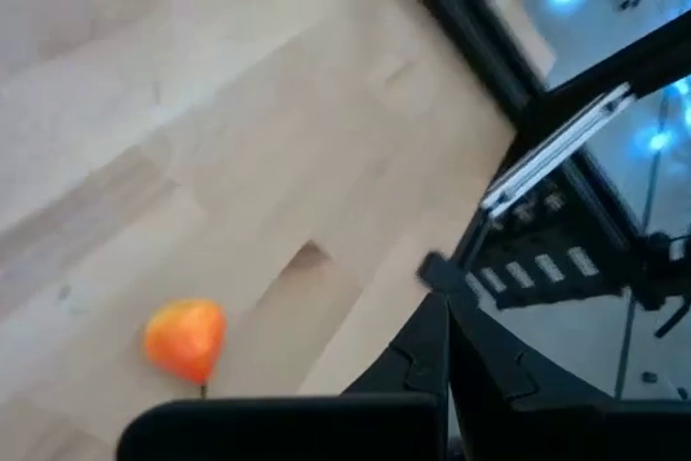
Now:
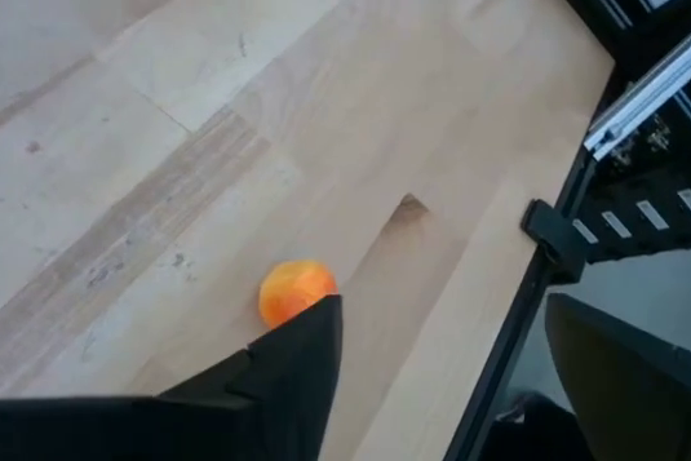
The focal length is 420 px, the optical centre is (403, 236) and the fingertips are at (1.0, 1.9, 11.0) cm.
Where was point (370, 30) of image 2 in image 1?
[287, 87]
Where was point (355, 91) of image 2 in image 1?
[267, 142]
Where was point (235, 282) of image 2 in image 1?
[123, 317]
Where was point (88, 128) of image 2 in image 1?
out of view
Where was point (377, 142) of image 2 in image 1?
[283, 191]
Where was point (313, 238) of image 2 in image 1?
[209, 278]
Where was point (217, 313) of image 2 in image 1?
[100, 348]
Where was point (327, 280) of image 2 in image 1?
[217, 321]
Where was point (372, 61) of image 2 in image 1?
[286, 116]
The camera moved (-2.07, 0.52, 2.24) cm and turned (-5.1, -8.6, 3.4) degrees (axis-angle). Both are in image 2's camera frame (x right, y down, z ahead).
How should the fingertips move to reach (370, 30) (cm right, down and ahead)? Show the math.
Same point in image 1: (287, 87)
Lens distortion: small
Without the rotation = (287, 87) rotated by (5.1, 8.6, -3.4) degrees = (340, 54)
Shift in x = 340 - 370 = -30 px
Pixels from centre = 340 - 403 = -63 px
Depth = (focal length · move right - pixels from centre · move ahead) / shift = (420 · (-2.07) - (-63) · 2.24) / (-30) = (-869.4 - (-141.12)) / (-30) = -728.28 / (-30) = 24.3 cm
Right of the camera = (x - centre x) · depth / focal length = (370 - 403) · 24.3 / 420 = -1.9 cm
Down from the camera = (y - centre y) · depth / focal length = (30 - 236) · 24.3 / 420 = -11.9 cm
Offset = (right, down, depth) - fingertips = (-1.9, -11.9, 24.3) - (1.0, 1.9, 11.0) = (-2.9, -13.8, 13.3) cm
Between the fingers? no
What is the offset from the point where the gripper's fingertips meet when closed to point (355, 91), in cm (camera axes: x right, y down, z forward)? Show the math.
Same point in image 1: (267, 142)
Lens distortion: small
Without the rotation = (267, 142) rotated by (5.1, 8.6, -3.4) degrees = (325, 112)
Shift in x = 325 - 355 = -30 px
Pixels from centre = 325 - 403 = -78 px
Depth = (focal length · move right - pixels from centre · move ahead) / shift = (420 · (-2.07) - (-78) · 2.24) / (-30) = (-869.4 - (-174.72)) / (-30) = -694.68 / (-30) = 23.2 cm
Right of the camera = (x - centre x) · depth / focal length = (355 - 403) · 23.2 / 420 = -2.7 cm
Down from the camera = (y - centre y) · depth / focal length = (91 - 236) · 23.2 / 420 = -8.0 cm
Offset = (right, down, depth) - fingertips = (-2.7, -8.0, 23.2) - (1.0, 1.9, 11.0) = (-3.7, -9.9, 12.2) cm
Between the fingers? no
